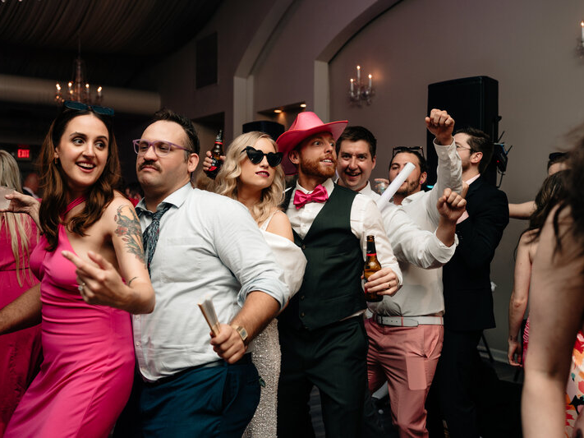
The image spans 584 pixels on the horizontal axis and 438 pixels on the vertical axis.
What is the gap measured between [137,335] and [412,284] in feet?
5.34

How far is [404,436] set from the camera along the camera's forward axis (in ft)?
8.78

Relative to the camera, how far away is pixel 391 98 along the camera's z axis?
6.86m

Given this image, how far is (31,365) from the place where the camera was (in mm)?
2795

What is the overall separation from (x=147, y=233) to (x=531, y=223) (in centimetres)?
158

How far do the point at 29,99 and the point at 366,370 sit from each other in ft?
33.1

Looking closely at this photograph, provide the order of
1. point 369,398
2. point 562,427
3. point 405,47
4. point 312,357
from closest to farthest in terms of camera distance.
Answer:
point 562,427, point 312,357, point 369,398, point 405,47

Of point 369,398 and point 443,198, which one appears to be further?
point 369,398

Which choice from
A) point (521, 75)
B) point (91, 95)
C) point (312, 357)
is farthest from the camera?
point (91, 95)

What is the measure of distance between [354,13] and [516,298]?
5174mm

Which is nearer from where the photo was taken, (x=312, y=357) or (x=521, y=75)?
(x=312, y=357)

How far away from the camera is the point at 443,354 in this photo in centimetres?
299

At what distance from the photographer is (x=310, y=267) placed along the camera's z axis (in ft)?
7.85

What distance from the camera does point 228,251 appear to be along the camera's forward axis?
1.69 metres

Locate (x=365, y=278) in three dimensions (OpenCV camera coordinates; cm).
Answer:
(33, 27, 239)

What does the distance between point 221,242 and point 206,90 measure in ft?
28.6

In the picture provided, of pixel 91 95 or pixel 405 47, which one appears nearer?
pixel 405 47

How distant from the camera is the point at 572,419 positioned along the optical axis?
175 cm

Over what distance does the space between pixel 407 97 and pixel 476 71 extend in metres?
0.97

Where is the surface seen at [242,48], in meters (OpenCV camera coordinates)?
(-0.83, -2.88, 8.87)

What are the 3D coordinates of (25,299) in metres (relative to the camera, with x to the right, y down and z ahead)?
(-1.00, 0.30, 1.95)

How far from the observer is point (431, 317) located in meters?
2.84

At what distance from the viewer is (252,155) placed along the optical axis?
2479mm
